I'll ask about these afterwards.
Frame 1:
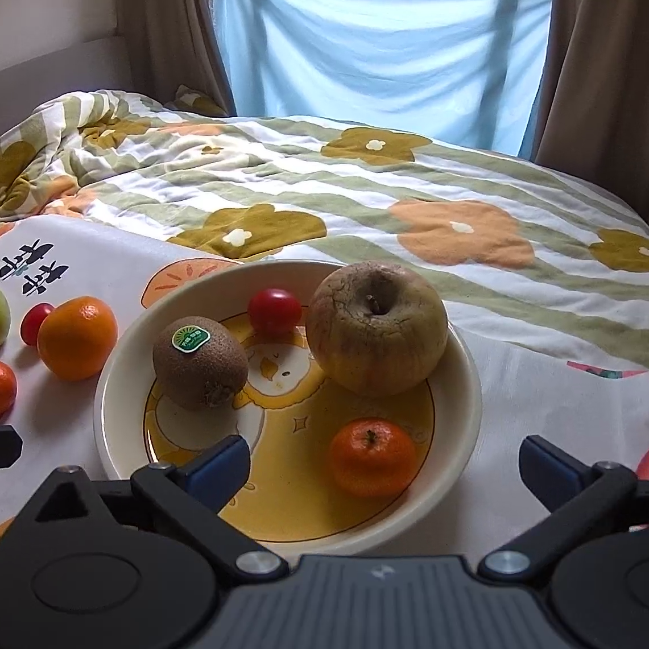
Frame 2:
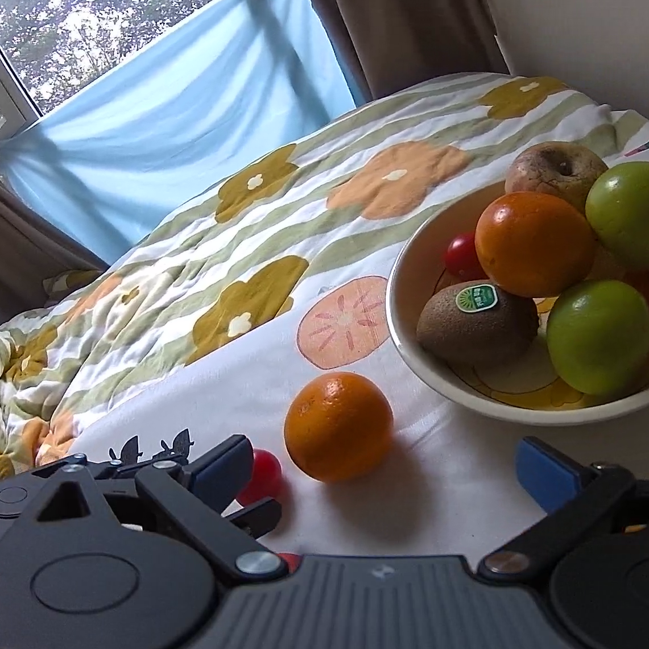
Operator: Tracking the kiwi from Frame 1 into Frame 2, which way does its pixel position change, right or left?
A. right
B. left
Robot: A
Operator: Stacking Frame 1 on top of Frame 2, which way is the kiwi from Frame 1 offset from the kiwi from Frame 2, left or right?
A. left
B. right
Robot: A
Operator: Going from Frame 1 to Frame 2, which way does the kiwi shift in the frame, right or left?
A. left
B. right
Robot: B
